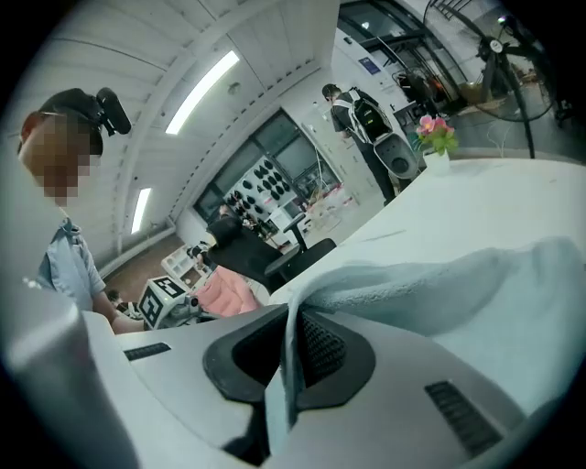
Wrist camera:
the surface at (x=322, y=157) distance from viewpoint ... 2.68 m
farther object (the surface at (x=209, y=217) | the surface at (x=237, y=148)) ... the surface at (x=209, y=217)
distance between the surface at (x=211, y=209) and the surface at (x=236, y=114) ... 2.61 m
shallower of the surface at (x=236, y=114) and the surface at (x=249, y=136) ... the surface at (x=236, y=114)
